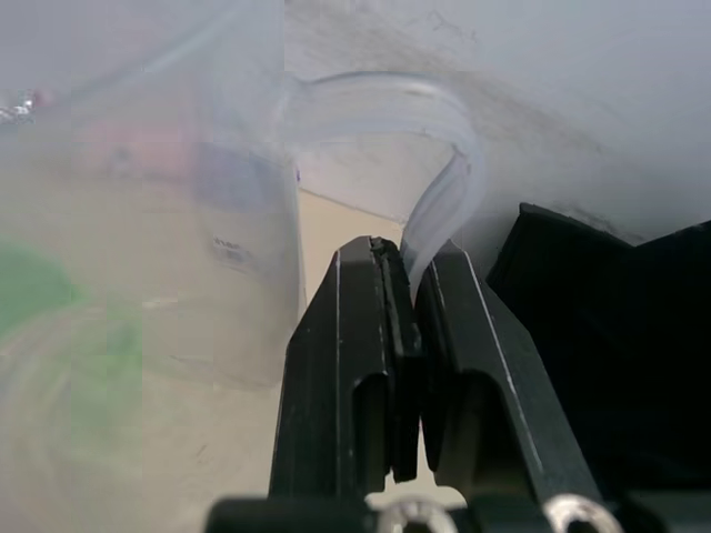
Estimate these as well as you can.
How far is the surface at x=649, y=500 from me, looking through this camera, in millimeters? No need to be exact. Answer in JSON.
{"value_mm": 63}
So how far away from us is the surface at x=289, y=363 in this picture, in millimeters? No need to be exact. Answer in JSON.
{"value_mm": 71}
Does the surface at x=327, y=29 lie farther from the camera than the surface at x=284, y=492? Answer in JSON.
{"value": true}
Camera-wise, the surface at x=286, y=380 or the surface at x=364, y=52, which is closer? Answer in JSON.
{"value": "surface at x=286, y=380"}
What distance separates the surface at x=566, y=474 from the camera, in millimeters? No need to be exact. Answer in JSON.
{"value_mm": 71}
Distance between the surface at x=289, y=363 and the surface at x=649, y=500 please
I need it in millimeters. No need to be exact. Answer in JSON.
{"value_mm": 57}
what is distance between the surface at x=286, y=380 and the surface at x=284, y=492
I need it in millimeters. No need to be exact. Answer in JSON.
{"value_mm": 17}
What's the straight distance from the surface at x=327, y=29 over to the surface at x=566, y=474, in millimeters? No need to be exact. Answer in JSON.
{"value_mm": 489}
